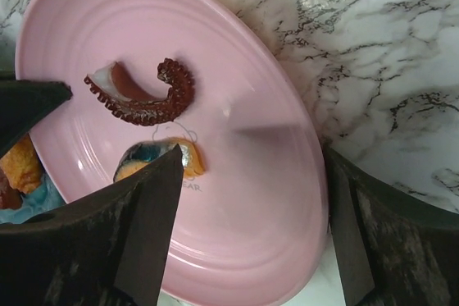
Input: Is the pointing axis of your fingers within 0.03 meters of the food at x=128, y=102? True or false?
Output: false
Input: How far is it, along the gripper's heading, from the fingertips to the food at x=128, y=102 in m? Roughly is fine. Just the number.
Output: 0.04
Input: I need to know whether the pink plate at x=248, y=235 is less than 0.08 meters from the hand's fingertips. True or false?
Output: true
